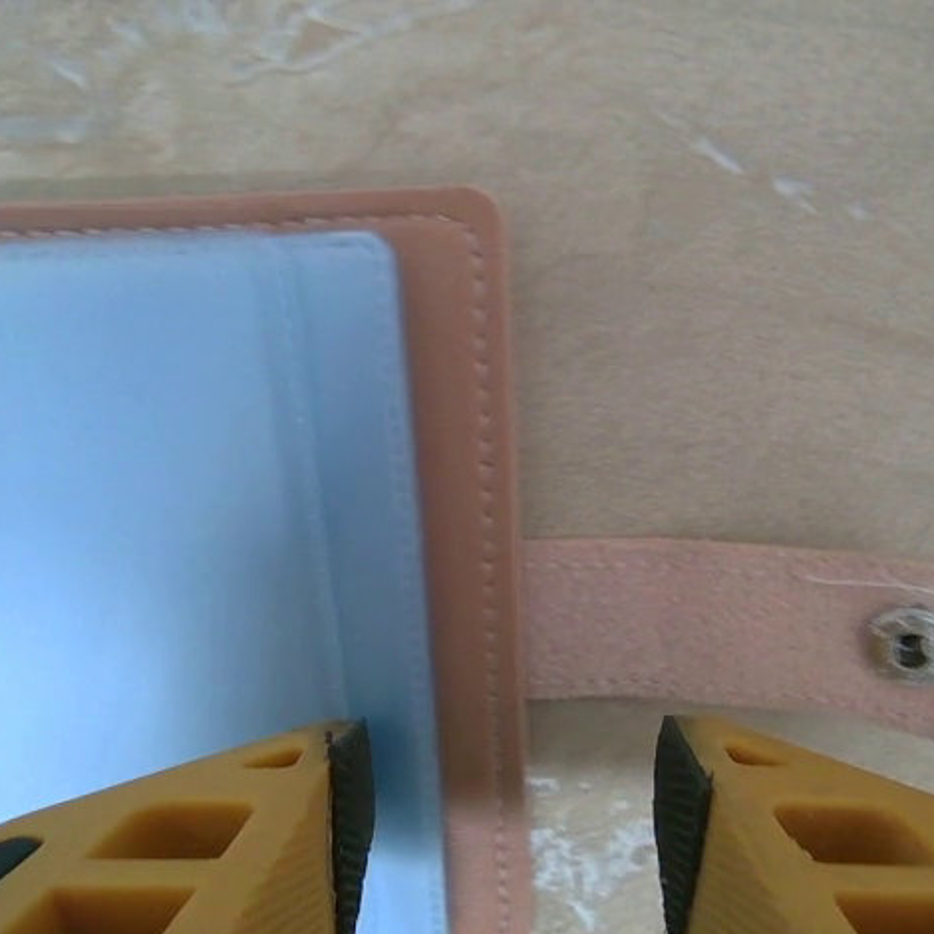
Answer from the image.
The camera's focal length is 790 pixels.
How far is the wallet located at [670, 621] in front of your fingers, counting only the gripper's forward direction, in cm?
1.3 centimetres
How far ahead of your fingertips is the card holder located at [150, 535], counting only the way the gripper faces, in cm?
1.1 centimetres
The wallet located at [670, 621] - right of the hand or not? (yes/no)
Yes
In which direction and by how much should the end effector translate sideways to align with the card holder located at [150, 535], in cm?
4.4 centimetres to the left
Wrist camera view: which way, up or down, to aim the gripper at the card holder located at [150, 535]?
Up
